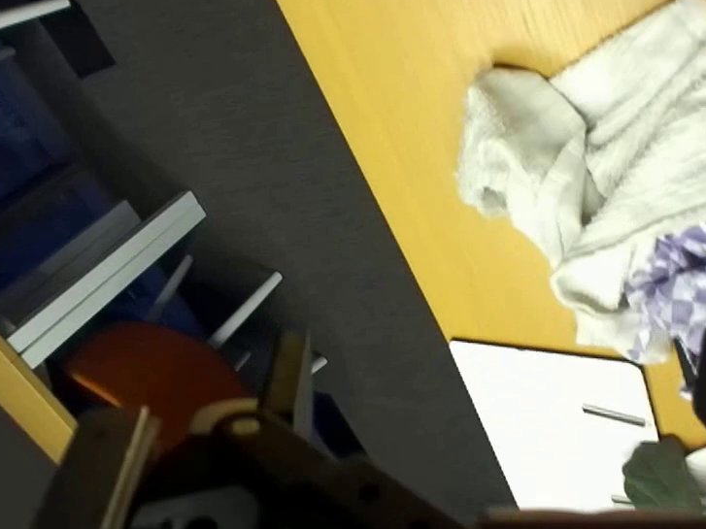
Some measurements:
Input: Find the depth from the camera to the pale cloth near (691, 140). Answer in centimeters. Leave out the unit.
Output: 42.2
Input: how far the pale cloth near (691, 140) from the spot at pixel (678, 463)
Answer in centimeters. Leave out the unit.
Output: 35.0
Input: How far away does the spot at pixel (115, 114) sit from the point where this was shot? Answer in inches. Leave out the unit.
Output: 86.9
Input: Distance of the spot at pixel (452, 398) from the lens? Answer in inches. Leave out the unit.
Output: 84.8
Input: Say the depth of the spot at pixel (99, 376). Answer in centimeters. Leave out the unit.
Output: 187.8
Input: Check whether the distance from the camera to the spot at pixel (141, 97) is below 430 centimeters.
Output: yes
